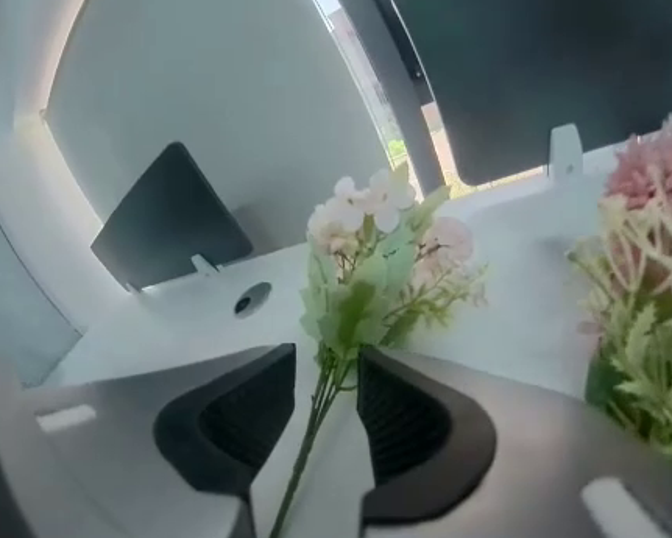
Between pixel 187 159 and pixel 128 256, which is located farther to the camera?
pixel 128 256

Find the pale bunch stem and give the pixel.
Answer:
(301, 459)

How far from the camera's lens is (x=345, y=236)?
149 mm

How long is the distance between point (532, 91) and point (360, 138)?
29.4 centimetres

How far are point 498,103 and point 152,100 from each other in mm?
723

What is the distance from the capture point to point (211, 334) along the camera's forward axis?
30.8cm

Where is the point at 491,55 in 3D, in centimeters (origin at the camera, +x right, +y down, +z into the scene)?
(14.8, -19.1, 13.9)

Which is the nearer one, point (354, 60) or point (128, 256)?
point (354, 60)

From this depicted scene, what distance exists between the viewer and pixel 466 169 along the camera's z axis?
22.7 centimetres

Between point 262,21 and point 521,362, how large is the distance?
57.8cm

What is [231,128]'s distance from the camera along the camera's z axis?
42.5 centimetres

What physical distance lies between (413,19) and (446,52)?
0.04 meters

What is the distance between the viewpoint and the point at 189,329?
34.6 cm

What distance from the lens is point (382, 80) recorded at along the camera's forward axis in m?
0.38

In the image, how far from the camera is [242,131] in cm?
42.6

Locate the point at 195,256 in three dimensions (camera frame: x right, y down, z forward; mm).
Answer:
(-302, -20, 465)

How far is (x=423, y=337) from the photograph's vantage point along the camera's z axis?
0.17 m

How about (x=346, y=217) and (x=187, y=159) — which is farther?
(x=187, y=159)
